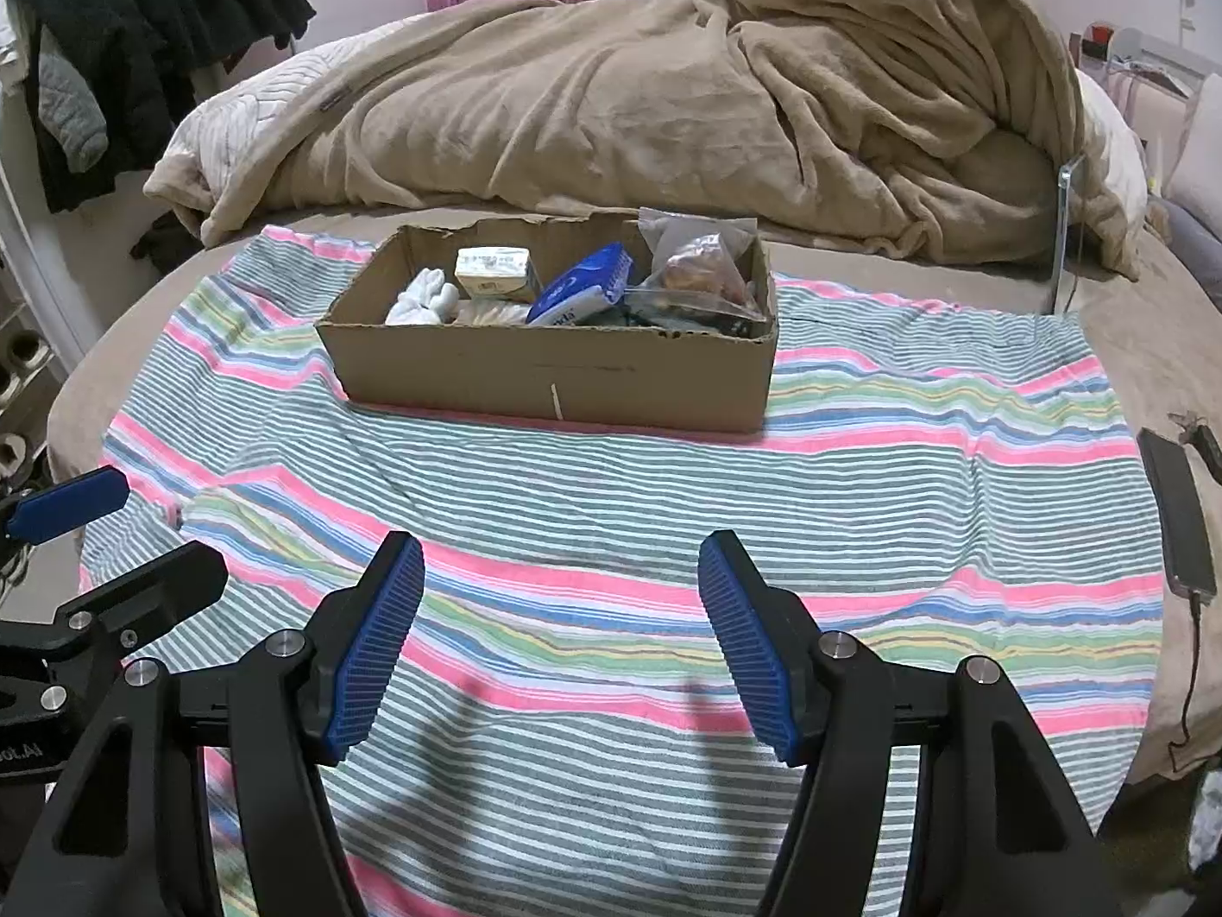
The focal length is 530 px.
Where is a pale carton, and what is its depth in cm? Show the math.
Location: (494, 270)
Endpoints: (454, 272), (536, 275)
Size in the image = sqrt((536 - 454)^2 + (275 - 272)^2) = 82 px
Actual size: about 5.1 cm
Depth = focal length * actual size / size in the image = 530 * 5.1 / 82 = 33.0 cm
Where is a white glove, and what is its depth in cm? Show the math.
Location: (425, 298)
Endpoints: (397, 296), (458, 296)
Size in the image = 458 - 397 = 61 px
Actual size: about 4.1 cm
Depth = focal length * actual size / size in the image = 530 * 4.1 / 61 = 35.6 cm
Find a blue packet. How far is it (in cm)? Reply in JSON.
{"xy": [580, 292], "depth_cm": 27.3}
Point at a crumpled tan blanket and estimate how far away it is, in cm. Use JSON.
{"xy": [656, 93], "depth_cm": 46.7}
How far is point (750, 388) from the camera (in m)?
0.25
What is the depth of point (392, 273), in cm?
36.0
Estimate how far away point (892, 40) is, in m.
0.36
